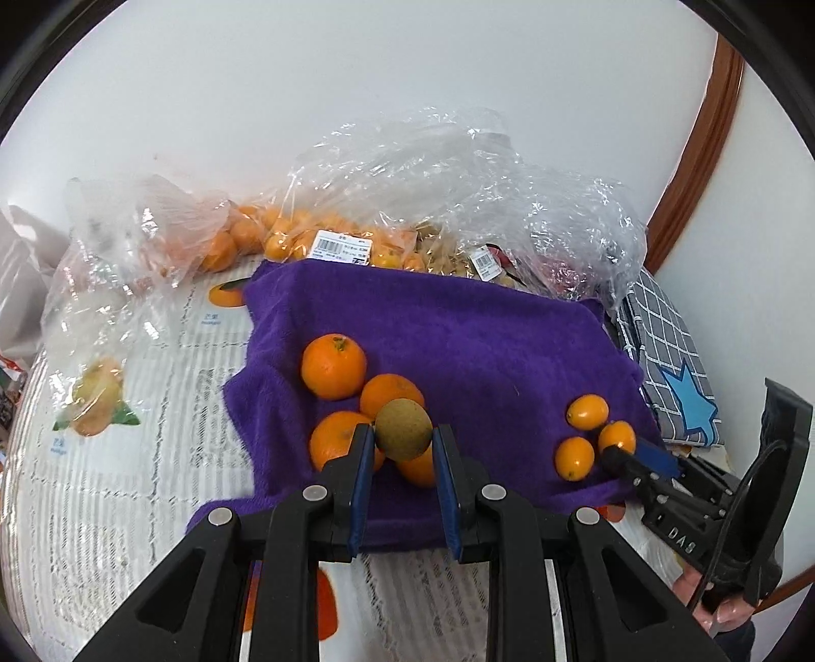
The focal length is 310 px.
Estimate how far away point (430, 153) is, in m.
0.304
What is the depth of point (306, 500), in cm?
7.4
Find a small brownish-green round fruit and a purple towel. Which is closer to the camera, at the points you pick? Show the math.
Small brownish-green round fruit: pixel (403, 426), depth ≈ 11.7 cm
Purple towel: pixel (499, 361), depth ≈ 27.1 cm
Comparison: 11.7 < 27.1
Answer: small brownish-green round fruit
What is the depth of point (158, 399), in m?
0.167
